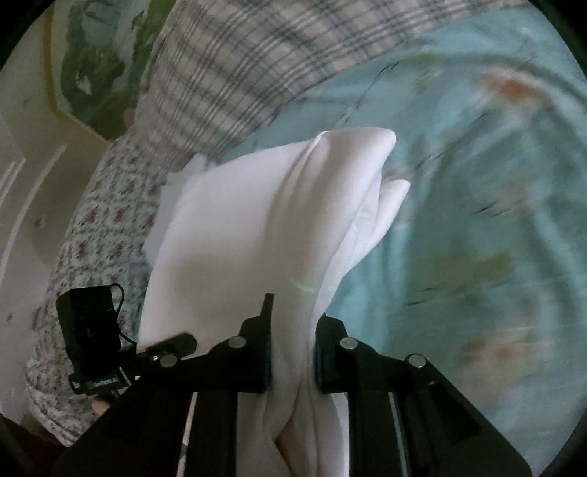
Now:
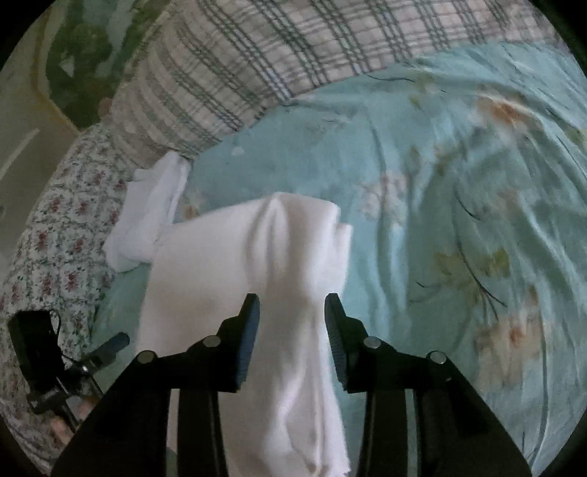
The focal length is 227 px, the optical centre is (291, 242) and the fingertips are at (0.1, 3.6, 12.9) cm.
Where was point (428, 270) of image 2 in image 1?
[427, 272]
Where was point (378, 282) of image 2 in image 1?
[379, 283]
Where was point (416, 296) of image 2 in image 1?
[413, 299]
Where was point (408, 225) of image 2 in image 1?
[413, 222]
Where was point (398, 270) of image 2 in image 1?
[400, 271]
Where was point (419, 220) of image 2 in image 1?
[423, 217]
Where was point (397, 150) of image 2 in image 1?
[404, 140]
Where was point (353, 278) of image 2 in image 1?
[354, 279]
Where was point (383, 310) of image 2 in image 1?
[381, 312]
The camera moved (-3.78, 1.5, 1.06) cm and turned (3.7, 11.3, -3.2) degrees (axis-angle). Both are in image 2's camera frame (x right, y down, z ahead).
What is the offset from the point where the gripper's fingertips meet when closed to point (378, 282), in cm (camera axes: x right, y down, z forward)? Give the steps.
Match in image 1: (379, 283)
Lens distortion: small
Corrected for the turn = (379, 283) rotated by (-3.7, -11.3, 3.2) degrees = (329, 299)
Shift in x = 329 - 378 = -49 px
Pixels from centre = 329 - 291 = 38 px
Depth = (focal length * move right - pixels from centre * move ahead) / shift = (227 * (-3.78) - 38 * 1.06) / (-49) = (-858.06 - 40.28) / (-49) = -898.34 / (-49) = 18.3 cm
Right of the camera ~ 7.5 cm
Down from the camera ~ 3.4 cm
Offset = (right, down, depth) - fingertips = (7.5, 3.4, 18.3) - (0.1, 3.6, 12.9) = (7.4, -0.2, 5.4) cm
Between the fingers? no
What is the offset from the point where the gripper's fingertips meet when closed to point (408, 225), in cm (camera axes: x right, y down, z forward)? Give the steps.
Match in image 1: (413, 222)
Lens distortion: large, but it mostly cancels out here
Corrected for the turn = (413, 222) rotated by (-3.7, -11.3, 3.2) degrees = (360, 243)
Shift in x = 360 - 408 = -48 px
Pixels from centre = 360 - 291 = 69 px
Depth = (focal length * move right - pixels from centre * move ahead) / shift = (227 * (-3.78) - 69 * 1.06) / (-48) = (-858.06 - 73.14) / (-48) = -931.2 / (-48) = 19.4 cm
Right of the camera ~ 11.1 cm
Down from the camera ~ -1.7 cm
Offset = (right, down, depth) - fingertips = (11.1, -1.7, 19.4) - (0.1, 3.6, 12.9) = (11.0, -5.3, 6.5) cm
Between the fingers? no
